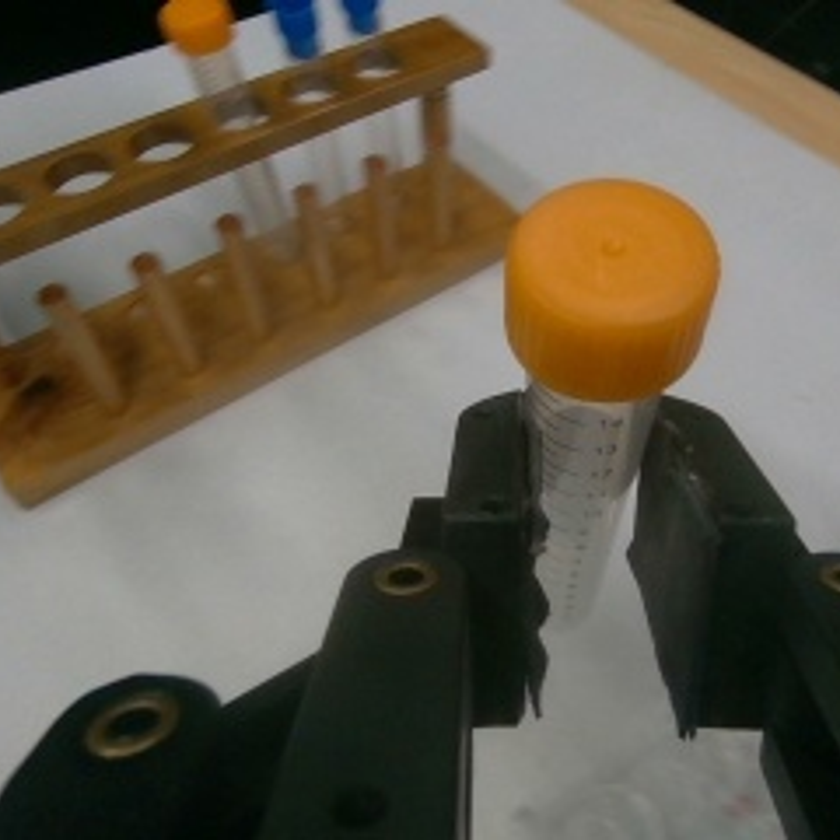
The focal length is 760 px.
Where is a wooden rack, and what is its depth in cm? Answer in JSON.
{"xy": [82, 393], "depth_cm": 28.7}
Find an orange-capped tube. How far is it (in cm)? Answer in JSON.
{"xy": [610, 257], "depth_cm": 5.9}
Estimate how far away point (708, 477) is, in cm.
7.9
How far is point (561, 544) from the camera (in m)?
0.106
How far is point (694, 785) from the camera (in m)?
0.221
